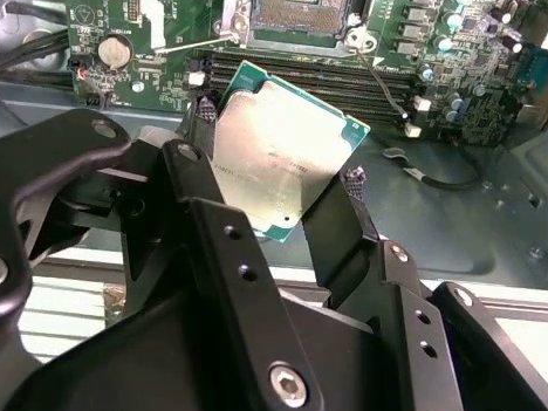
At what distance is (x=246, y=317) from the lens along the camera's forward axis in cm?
7.1

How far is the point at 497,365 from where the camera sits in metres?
0.104

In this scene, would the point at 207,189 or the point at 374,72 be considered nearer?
the point at 207,189

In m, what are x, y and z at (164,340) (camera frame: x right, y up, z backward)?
(-0.016, -0.020, -0.070)

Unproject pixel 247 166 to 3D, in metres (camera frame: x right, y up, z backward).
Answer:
(-0.009, 0.013, -0.150)

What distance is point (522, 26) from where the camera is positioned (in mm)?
289

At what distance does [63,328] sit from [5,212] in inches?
19.05

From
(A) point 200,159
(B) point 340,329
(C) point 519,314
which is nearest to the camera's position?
(B) point 340,329

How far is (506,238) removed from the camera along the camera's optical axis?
266mm

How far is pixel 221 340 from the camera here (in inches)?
2.75

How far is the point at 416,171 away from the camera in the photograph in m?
0.307

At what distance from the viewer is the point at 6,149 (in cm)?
8.2

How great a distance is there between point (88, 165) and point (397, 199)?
0.726 ft

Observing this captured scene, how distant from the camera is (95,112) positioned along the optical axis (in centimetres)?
10.8

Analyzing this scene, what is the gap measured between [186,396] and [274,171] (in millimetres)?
96

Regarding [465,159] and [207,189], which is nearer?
[207,189]

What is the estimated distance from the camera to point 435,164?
318 millimetres

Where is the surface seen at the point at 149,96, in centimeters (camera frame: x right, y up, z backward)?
(-8.5, 7.4, -30.8)

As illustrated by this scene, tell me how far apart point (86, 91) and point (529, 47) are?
0.289 metres

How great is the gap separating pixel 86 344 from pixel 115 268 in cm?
14.1

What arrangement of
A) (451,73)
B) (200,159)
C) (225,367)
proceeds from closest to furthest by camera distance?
(225,367) < (200,159) < (451,73)

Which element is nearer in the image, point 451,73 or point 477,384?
point 477,384

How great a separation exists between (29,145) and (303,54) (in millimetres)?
235
